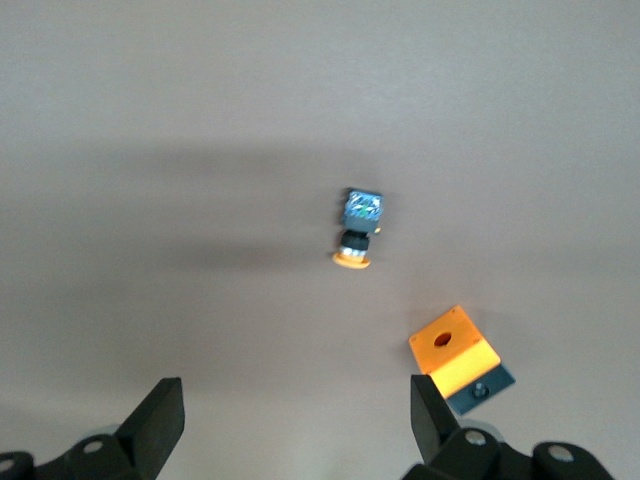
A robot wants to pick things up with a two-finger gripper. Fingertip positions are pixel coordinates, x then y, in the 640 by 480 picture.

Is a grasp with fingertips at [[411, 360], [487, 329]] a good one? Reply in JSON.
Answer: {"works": true}

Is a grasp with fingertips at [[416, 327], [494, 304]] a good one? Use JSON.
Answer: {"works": false, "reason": "misses"}

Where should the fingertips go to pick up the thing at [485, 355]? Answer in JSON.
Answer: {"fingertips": [[432, 382], [498, 338]]}

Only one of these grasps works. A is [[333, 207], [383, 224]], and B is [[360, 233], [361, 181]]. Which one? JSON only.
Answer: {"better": "A", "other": "blocked"}

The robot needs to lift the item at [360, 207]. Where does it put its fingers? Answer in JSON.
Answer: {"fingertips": [[333, 203], [388, 213]]}

